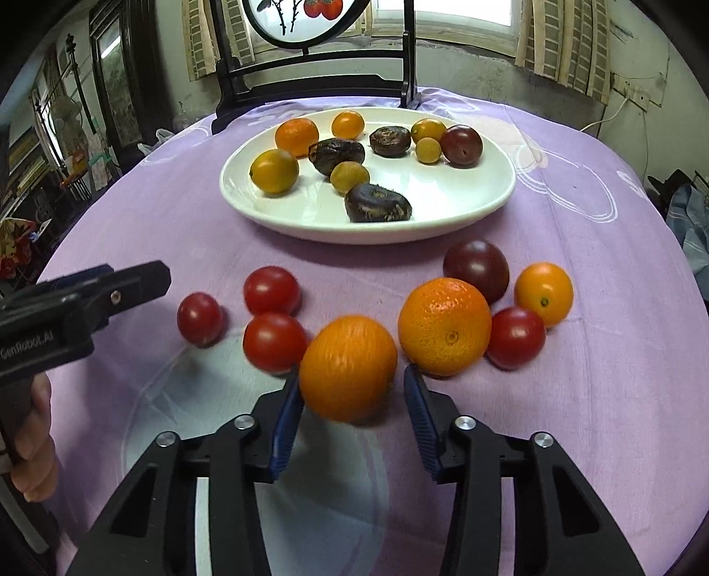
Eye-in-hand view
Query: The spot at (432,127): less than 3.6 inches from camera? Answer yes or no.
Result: no
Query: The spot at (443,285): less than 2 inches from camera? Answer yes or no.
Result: no
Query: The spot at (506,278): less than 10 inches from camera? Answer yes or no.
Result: yes
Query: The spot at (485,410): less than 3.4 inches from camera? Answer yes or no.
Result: no
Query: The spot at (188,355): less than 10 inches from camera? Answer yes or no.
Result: yes
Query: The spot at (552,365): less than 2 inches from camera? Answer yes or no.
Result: no
